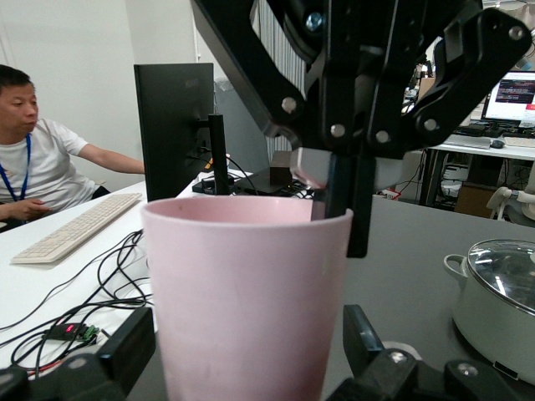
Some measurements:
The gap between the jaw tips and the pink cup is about 2.8 inches.
